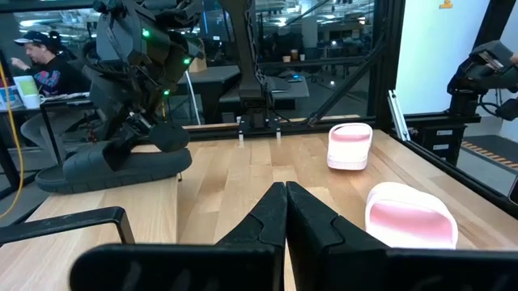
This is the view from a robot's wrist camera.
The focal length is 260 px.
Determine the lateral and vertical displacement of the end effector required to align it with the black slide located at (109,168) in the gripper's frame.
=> 9.6 inches left, 4.3 inches down
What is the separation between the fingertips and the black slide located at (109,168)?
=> 14.9 inches
